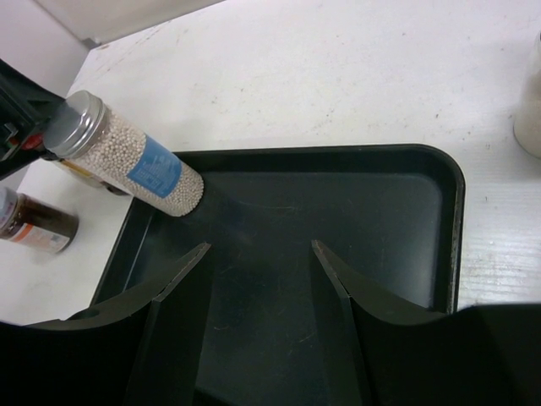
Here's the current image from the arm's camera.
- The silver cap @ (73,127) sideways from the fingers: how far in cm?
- Left: 15.0 centimeters
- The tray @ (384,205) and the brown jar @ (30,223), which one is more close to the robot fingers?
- The tray
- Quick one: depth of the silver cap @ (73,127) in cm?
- About 25.9 centimeters
